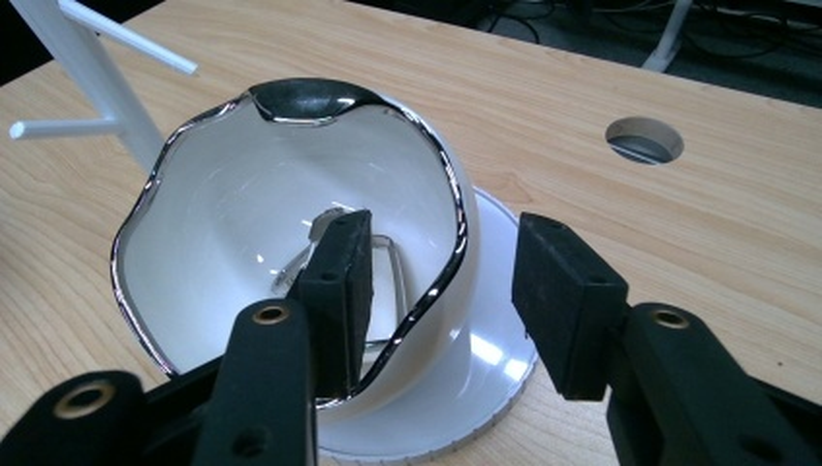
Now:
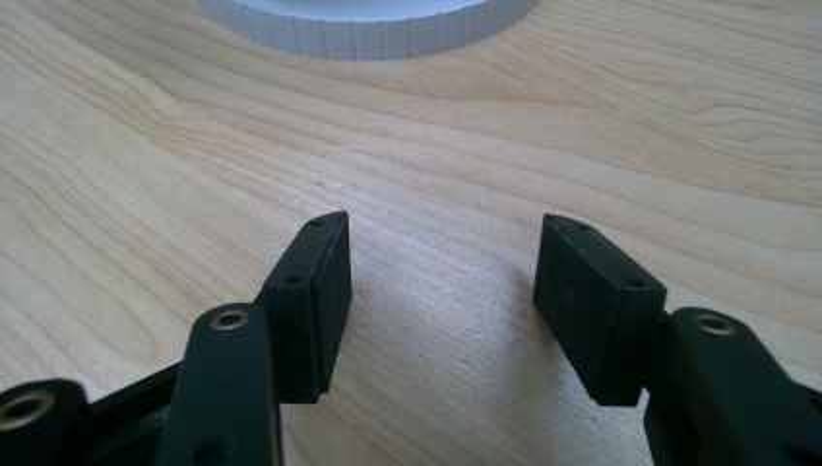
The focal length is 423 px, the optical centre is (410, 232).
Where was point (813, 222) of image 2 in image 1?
out of view
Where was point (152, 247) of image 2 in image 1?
out of view
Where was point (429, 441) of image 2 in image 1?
out of view
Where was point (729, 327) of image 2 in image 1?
on the gripper
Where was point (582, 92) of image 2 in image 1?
out of view
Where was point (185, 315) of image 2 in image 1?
out of view
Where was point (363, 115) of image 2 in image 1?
out of view
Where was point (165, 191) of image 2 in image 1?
out of view
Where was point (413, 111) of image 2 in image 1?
out of view
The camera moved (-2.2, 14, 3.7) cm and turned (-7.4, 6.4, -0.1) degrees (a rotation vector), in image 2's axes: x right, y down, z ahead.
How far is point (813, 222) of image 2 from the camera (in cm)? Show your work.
In image 1: out of view, so can't triangulate
Depth by eye: about 12.1 cm
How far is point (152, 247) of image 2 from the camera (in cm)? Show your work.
In image 1: out of view, so can't triangulate
Depth by eye: about 11.5 cm
